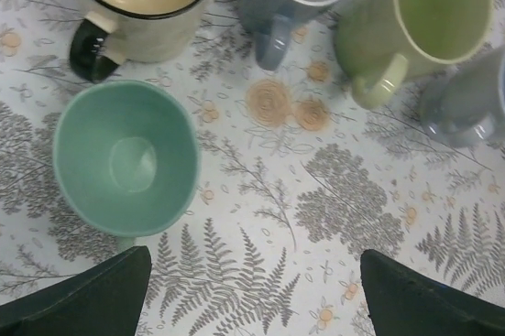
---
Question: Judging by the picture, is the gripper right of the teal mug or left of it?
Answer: Right

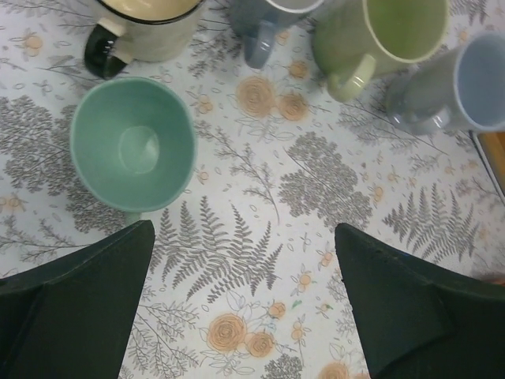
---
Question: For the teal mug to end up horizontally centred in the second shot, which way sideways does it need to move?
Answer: Right

